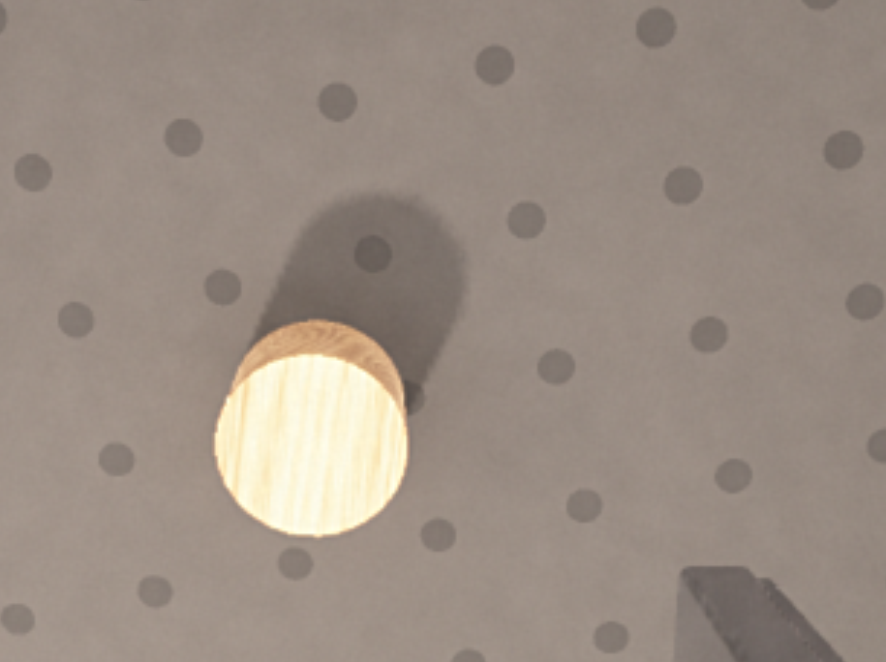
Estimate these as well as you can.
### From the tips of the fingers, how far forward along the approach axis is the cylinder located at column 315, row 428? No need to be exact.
0.11m.

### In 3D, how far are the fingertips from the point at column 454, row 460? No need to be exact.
0.15m.

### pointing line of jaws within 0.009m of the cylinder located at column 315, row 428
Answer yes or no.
No.

